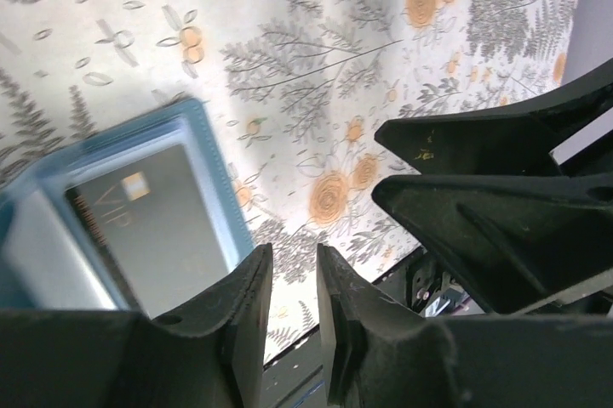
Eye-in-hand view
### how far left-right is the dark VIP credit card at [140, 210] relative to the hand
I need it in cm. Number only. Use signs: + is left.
7.2

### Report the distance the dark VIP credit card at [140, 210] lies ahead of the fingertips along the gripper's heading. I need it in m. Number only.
0.026

